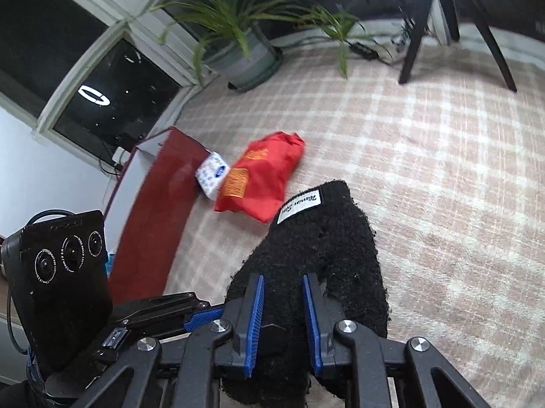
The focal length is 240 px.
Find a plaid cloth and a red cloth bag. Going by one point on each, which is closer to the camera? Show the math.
Plaid cloth: at (468, 176), depth ~ 18.1 cm
Red cloth bag: at (255, 185), depth ~ 27.3 cm
Compare the depths: 18.1 < 27.3
Closer: plaid cloth
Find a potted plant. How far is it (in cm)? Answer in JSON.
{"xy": [246, 46], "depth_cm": 33.0}
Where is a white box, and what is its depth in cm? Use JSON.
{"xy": [211, 174], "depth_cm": 34.9}
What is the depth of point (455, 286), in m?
0.158
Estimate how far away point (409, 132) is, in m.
0.233
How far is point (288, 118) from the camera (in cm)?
35.2
